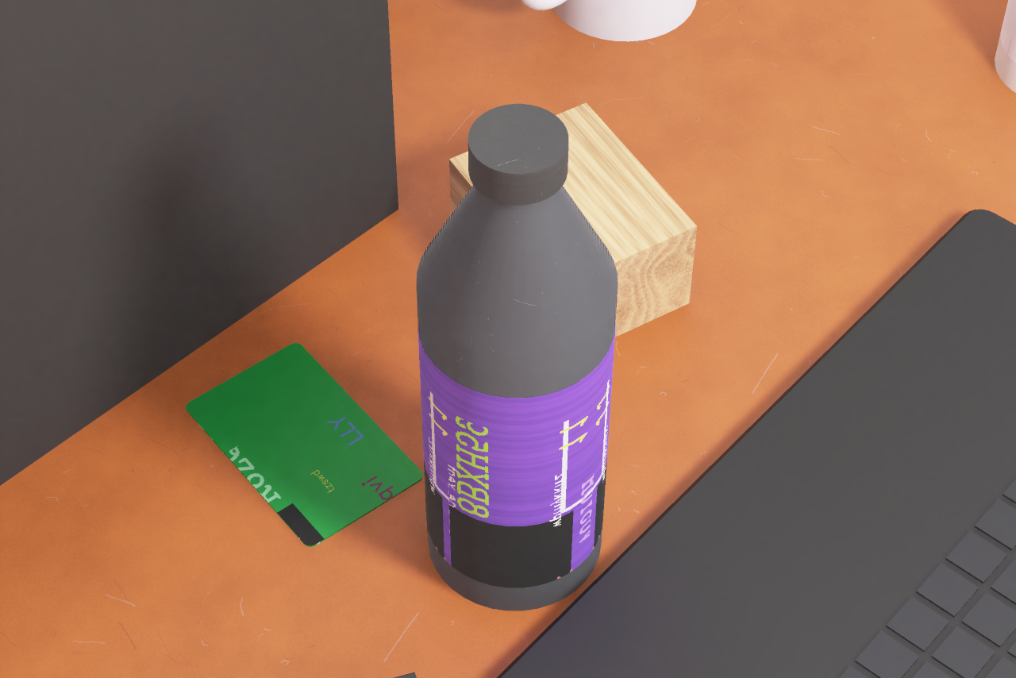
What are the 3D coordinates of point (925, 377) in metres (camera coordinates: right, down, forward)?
(0.162, 0.015, 0.816)

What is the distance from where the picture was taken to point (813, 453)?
792mm

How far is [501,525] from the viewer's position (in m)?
0.721

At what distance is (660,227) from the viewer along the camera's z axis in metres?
0.822

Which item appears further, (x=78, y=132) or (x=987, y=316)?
(x=987, y=316)

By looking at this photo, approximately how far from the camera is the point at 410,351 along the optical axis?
0.840 meters

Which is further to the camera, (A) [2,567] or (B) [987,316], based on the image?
(B) [987,316]

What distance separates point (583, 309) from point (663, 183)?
25.7cm

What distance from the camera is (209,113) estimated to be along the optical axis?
0.764 metres

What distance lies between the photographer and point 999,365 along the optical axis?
821mm

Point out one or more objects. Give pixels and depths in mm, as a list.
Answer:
- bottle [516, 371]: 658 mm

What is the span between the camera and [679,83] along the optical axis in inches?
37.10

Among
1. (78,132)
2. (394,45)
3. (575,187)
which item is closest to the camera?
(78,132)

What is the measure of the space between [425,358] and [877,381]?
0.706ft

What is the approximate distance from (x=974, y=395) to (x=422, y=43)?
0.307m

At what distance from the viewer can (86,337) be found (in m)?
0.784

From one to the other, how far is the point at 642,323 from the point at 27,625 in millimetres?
268

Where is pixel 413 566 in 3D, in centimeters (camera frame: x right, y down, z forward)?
(-3.4, 8.3, 77.3)
